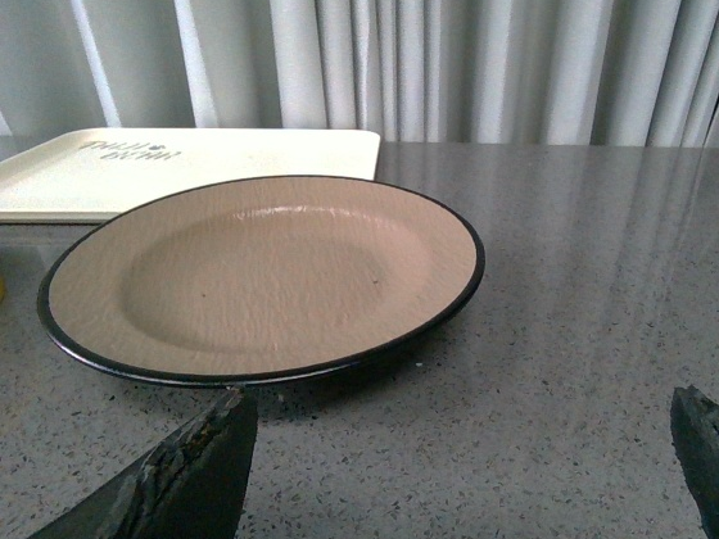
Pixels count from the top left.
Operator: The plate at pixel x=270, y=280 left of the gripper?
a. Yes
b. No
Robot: a.
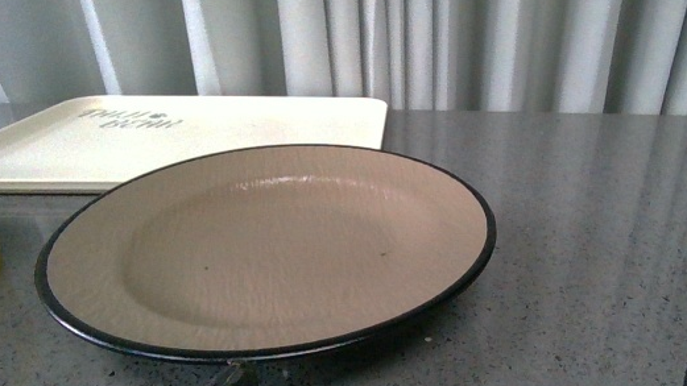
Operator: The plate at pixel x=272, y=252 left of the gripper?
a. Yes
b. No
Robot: a.
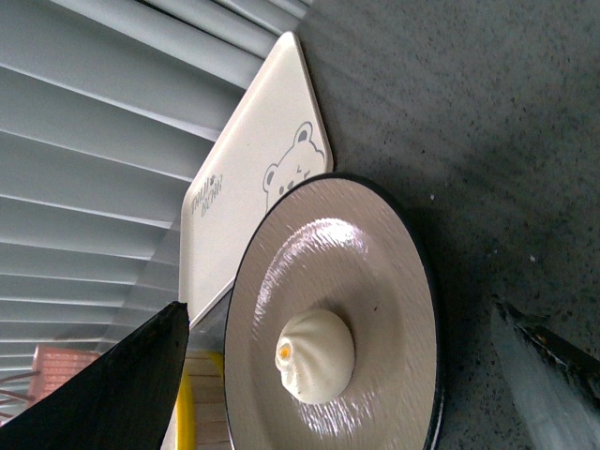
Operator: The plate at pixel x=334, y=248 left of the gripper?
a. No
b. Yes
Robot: a.
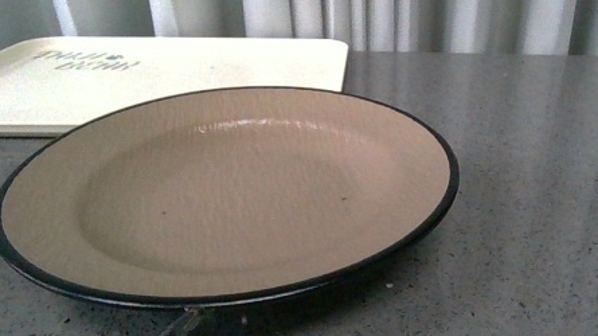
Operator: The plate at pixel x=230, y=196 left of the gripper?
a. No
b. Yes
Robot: b.
